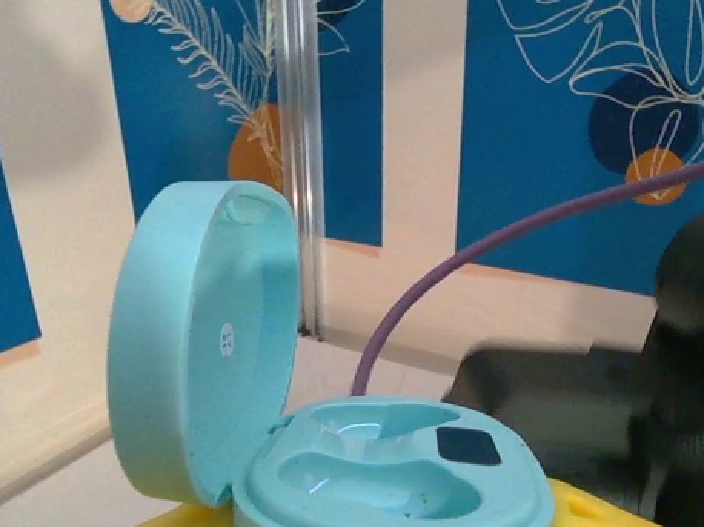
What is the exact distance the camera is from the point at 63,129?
0.586 meters

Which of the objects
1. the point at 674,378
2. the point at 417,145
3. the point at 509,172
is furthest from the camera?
the point at 417,145

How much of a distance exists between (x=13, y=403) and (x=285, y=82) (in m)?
0.504

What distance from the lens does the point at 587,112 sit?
652 mm

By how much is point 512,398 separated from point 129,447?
0.416 ft

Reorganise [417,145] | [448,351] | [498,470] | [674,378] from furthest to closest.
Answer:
[448,351] > [417,145] > [674,378] > [498,470]

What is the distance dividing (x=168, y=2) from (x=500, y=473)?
695mm

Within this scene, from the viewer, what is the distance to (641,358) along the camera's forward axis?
202mm

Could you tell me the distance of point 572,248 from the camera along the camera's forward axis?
700 millimetres

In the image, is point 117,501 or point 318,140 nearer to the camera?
point 117,501

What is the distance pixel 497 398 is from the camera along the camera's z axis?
6.69 inches

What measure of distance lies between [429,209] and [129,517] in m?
0.494

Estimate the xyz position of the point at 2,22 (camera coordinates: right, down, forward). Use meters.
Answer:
(-0.292, -0.201, 0.530)

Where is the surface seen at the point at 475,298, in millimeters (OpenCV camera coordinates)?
(164, 47, 790)

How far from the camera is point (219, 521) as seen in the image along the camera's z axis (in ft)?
0.246

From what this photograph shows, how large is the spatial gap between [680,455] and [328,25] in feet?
2.452

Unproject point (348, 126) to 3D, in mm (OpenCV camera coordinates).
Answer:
(-4, -184, 829)

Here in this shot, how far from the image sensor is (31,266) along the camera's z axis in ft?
1.898

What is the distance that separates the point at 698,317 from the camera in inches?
7.36

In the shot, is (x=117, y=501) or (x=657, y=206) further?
(x=657, y=206)

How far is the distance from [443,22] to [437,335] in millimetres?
403

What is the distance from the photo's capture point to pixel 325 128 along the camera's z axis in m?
0.850

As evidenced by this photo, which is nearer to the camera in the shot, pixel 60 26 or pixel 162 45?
pixel 60 26
